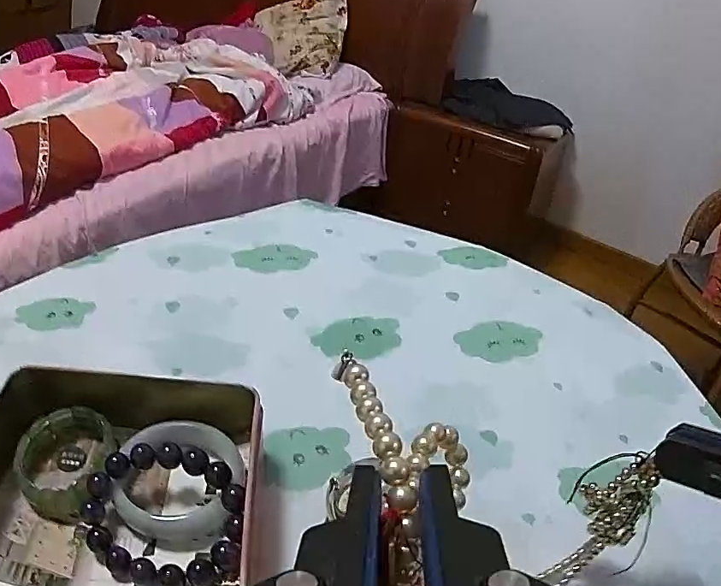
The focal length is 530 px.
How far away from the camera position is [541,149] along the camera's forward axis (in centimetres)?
151.2

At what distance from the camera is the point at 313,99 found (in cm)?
153.0

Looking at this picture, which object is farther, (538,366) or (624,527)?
(538,366)

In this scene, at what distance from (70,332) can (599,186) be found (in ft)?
6.196

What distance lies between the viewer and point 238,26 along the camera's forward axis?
5.859 ft

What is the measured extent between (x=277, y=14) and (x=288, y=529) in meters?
1.927

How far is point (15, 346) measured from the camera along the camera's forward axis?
12.64 inches

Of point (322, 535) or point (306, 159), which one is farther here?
point (306, 159)

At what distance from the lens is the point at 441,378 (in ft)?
1.168

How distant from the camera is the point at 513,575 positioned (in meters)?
0.076

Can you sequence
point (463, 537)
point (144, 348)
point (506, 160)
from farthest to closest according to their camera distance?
point (506, 160)
point (144, 348)
point (463, 537)

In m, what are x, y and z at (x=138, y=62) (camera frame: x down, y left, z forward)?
(-0.756, 0.720, 1.479)

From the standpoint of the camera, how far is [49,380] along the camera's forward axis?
262mm

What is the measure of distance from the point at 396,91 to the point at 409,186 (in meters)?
0.356

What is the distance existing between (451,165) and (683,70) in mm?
926

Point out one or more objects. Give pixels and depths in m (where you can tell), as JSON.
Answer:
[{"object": "pearl necklace", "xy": [389, 430]}, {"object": "gold bead chain", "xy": [611, 500]}, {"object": "table", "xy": [475, 303], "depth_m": 0.435}]

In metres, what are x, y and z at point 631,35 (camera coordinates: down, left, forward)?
(-0.936, -0.926, 1.520)

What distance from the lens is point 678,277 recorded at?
1.003 metres
